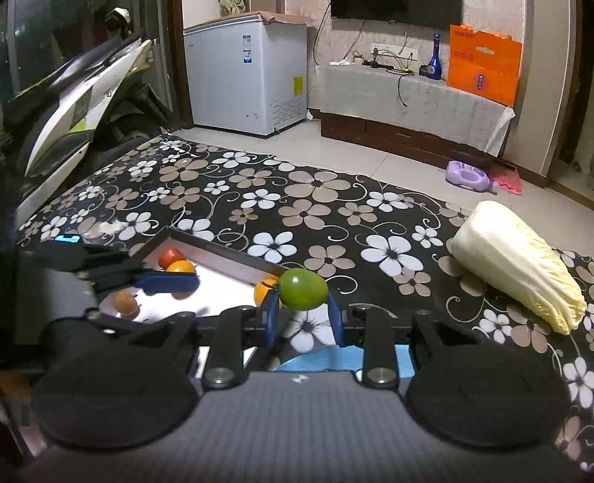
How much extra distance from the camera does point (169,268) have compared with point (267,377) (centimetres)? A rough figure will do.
Roughly 21 centimeters farther from the camera.
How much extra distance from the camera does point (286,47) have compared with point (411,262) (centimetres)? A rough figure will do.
Roughly 131 centimeters farther from the camera.
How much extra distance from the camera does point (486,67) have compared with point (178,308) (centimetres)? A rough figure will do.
Roughly 77 centimeters farther from the camera.
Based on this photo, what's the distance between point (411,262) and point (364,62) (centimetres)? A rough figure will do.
Approximately 192 centimeters.
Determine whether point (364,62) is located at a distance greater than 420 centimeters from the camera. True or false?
False
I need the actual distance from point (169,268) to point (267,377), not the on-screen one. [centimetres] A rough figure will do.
Looks like 24 centimeters.
